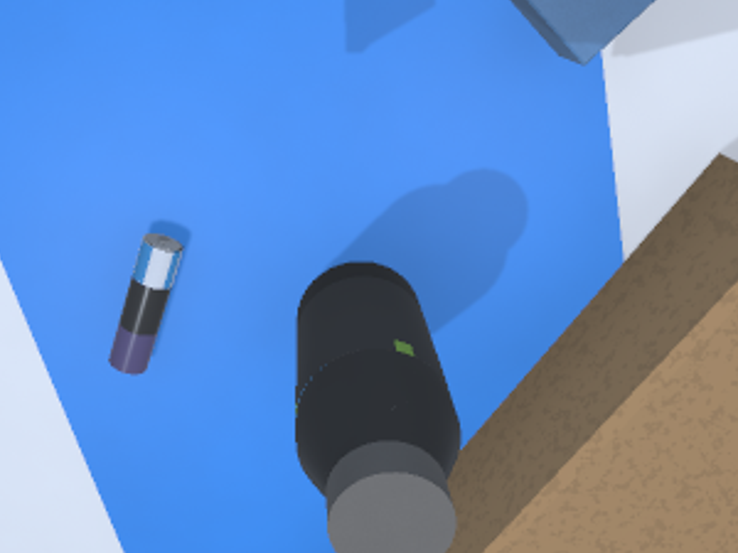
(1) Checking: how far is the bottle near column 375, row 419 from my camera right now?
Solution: about 20.4 centimetres
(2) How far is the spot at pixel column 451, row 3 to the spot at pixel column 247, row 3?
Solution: about 6.4 centimetres
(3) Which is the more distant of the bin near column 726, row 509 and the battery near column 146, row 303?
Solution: the bin
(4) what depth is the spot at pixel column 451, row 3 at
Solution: about 26.3 centimetres
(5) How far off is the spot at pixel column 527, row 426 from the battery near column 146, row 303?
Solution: about 14.0 centimetres
